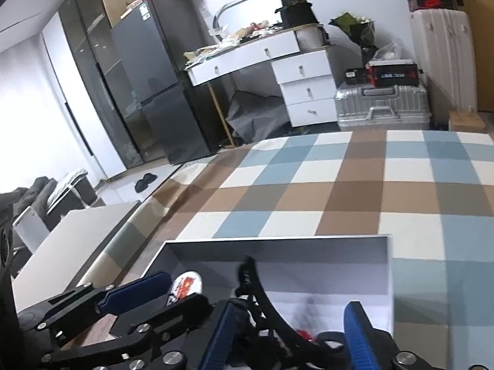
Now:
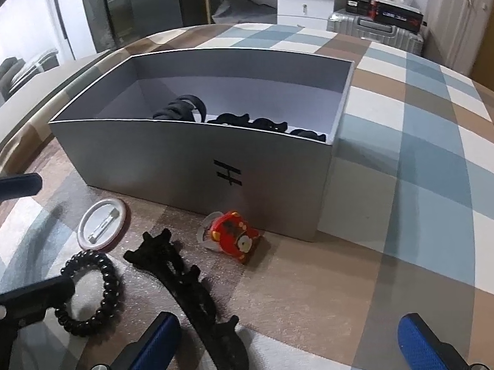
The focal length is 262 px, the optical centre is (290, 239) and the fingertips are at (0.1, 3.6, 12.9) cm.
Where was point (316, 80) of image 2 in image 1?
[357, 259]
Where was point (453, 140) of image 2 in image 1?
[493, 244]
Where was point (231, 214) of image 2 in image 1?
out of view
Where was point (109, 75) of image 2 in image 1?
[152, 265]
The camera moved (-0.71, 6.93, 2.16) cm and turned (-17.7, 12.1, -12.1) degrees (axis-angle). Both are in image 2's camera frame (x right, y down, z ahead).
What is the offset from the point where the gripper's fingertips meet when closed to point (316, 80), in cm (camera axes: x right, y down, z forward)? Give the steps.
In image 1: (357, 259)
Lens distortion: too large to triangulate
Depth: about 14.4 cm
Right of the camera: about 1.6 cm
Down from the camera: about -10.1 cm
From the fingertips = (right, down, depth) - fingertips = (1.6, -10.1, 14.4) - (0.1, 3.6, 12.9) = (1.5, -13.7, 1.5) cm
Between the fingers? no
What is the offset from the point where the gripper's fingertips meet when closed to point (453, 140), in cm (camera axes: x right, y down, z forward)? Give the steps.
In image 1: (493, 244)
Lens distortion: too large to triangulate
Depth: about 19.9 cm
Right of the camera: about 15.2 cm
Down from the camera: about -9.2 cm
From the fingertips = (right, down, depth) - fingertips = (15.2, -9.2, 19.9) - (0.1, 3.6, 12.9) = (15.1, -12.8, 7.0) cm
Between the fingers? no
